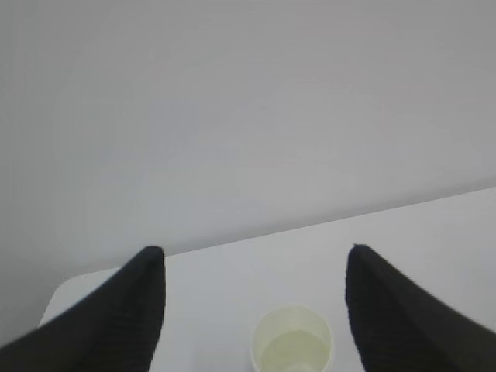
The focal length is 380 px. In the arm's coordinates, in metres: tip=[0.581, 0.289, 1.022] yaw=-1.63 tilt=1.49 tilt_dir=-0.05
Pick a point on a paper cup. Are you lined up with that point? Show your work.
Paper cup: at (292, 340)
Where the gripper would land, going straight down: below the image
Error right in the image ≈ 0.008 m
Error up in the image ≈ 0.150 m
Image right, in the arm's axes = (cos(yaw), sin(yaw)) = (cos(-1.63), sin(-1.63)) = (-0.059, -0.998)
Image up, in the arm's axes = (-sin(yaw), cos(yaw)) = (0.998, -0.059)
Move = error right · image right + error up · image up = 0.008 · (-0.059, -0.998) + 0.150 · (0.998, -0.059) = (0.149, -0.017) m
Target = tip + move = (0.581, 0.289) + (0.149, -0.017) = (0.730, 0.272) m
Distance to move = √(0.149² + (-0.017)²) = 0.150 m
Lined up (within 0.02 m)? 0.150 ≥ 0.02, so no
